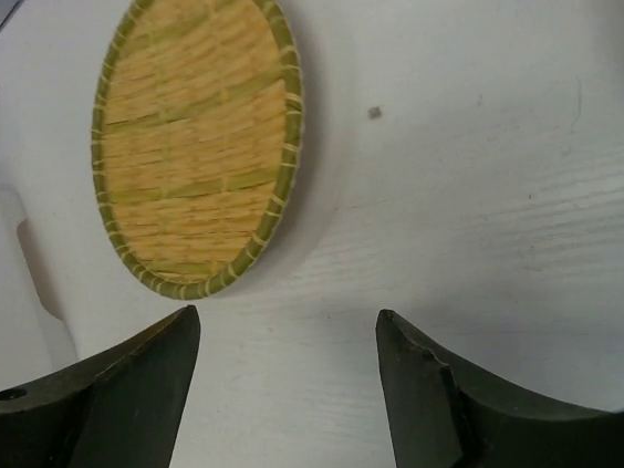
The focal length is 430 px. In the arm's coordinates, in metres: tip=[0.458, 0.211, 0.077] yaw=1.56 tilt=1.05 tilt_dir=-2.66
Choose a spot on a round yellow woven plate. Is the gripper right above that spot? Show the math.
Round yellow woven plate: pixel (196, 130)
Where the gripper would land: (368, 308)
Error right in the image: about -0.103 m
Error up in the image: about 0.094 m
Image right, in the arm's axes = (cos(yaw), sin(yaw)) = (cos(1.56), sin(1.56)) = (0.011, 1.000)
Image up, in the arm's axes = (-sin(yaw), cos(yaw)) = (-1.000, 0.011)
Move = error right * image right + error up * image up = -0.103 * (0.011, 1.000) + 0.094 * (-1.000, 0.011) = (-0.095, -0.102) m
New position = tip + move = (0.458, 0.211) + (-0.095, -0.102) = (0.363, 0.109) m
Length of the move = sqrt((-0.095)^2 + (-0.102)^2) = 0.139 m
Lined up (within 0.02 m)? 0.139 >= 0.02, so no
